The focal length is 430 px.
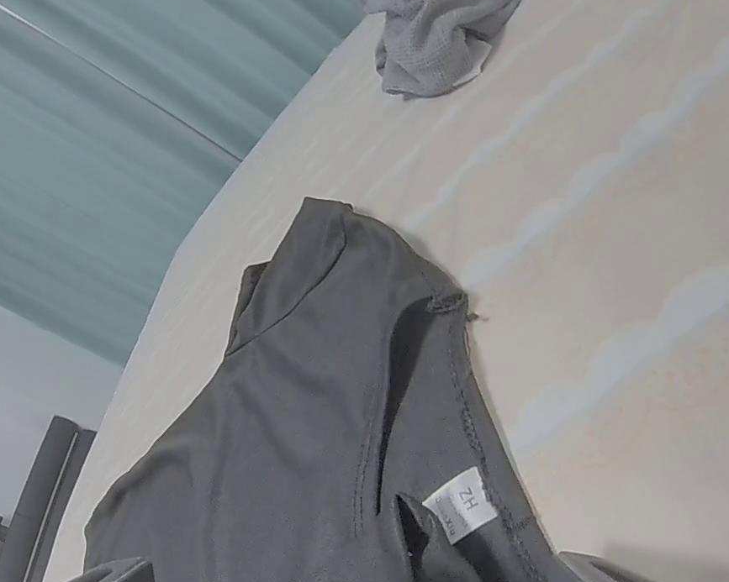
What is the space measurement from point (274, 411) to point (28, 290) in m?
2.587

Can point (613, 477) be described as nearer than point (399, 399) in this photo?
Yes

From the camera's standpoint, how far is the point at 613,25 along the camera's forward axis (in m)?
0.210

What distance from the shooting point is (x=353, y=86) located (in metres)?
0.613

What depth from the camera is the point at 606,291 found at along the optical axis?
5.31 inches

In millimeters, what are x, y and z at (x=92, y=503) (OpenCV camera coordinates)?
(-462, 350, 601)

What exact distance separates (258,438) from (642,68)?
285mm

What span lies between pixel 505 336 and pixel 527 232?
1.94 inches

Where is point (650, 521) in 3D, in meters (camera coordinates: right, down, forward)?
(0.072, 0.054, 0.087)

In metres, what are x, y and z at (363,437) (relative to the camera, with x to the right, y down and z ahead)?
(0.000, 0.060, 0.173)

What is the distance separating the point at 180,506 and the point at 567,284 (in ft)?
0.995

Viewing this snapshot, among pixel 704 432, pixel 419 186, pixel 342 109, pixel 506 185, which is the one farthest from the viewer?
pixel 342 109

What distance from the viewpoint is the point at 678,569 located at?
7.5 cm

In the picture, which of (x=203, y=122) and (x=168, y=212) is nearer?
(x=203, y=122)

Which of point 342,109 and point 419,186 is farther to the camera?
point 342,109

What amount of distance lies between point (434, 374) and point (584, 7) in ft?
0.848

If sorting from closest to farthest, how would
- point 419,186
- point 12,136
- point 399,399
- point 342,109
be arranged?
point 399,399 → point 419,186 → point 342,109 → point 12,136

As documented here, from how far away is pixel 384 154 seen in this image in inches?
14.09

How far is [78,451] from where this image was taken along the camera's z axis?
1940 millimetres

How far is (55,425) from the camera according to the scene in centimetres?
194.4

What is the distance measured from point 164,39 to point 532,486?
177.1cm

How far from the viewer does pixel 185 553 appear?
0.242m

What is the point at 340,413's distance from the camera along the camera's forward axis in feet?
0.654
